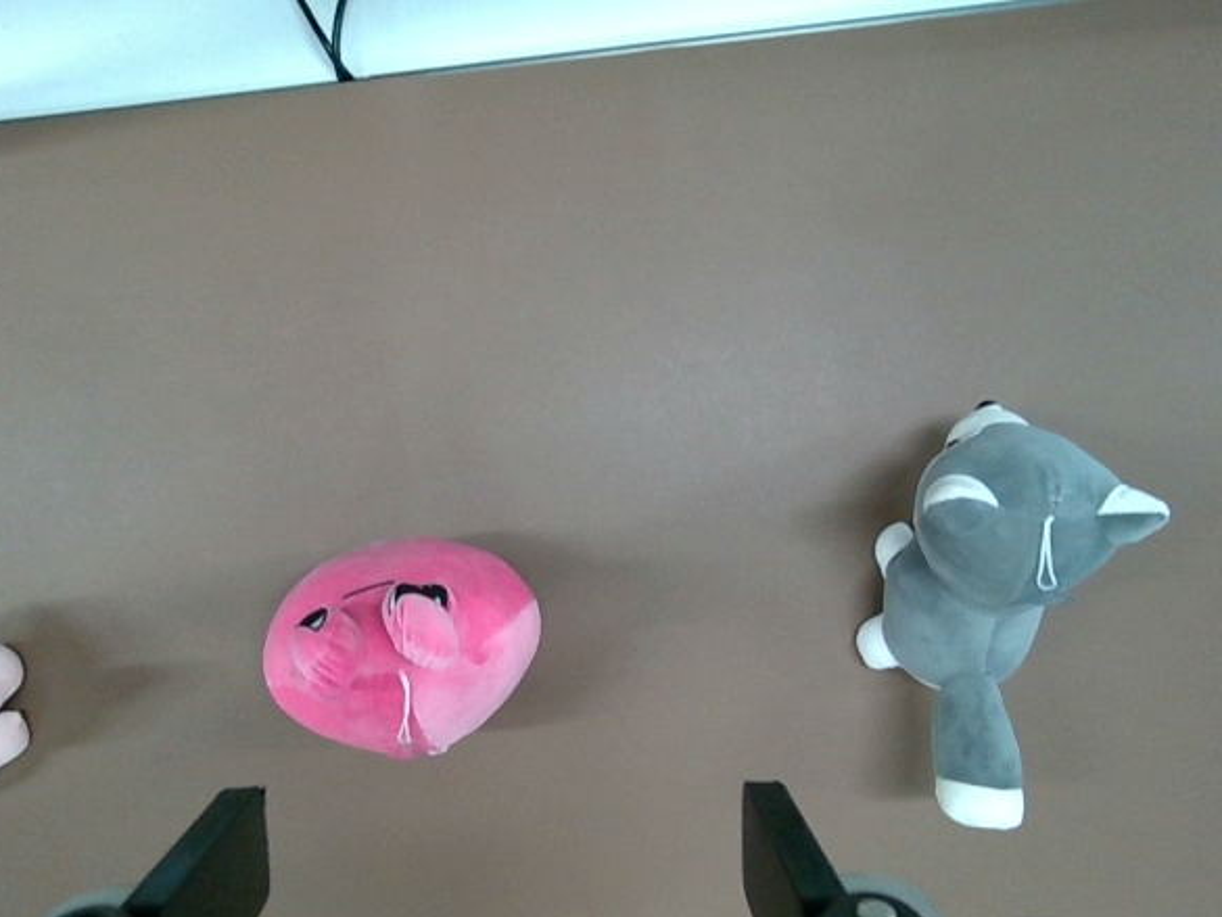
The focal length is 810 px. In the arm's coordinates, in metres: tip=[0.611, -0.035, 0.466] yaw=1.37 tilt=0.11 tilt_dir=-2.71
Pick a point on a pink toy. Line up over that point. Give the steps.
Pink toy: pixel (408, 638)
Going straight down, the gripper lands at: (579, 564)
Offset right in the picture ≈ -0.090 m
Offset up in the picture ≈ -0.021 m
Picture right, in the arm's axes = (cos(yaw), sin(yaw)) = (cos(1.37), sin(1.37)) = (0.199, 0.980)
Picture up, in the arm's axes = (-sin(yaw), cos(yaw)) = (-0.980, 0.199)
Move = offset right × picture right + offset up × picture up = -0.090 × (0.199, 0.980) + (-0.021) × (-0.980, 0.199) = (0.003, -0.092) m
Target = tip + move = (0.611, -0.035) + (0.003, -0.092) = (0.614, -0.127) m
Length of the move = √(0.003² + (-0.092)²) = 0.092 m
Lined up before the move (within 0.02 m)? 0.092 ≥ 0.02, so no
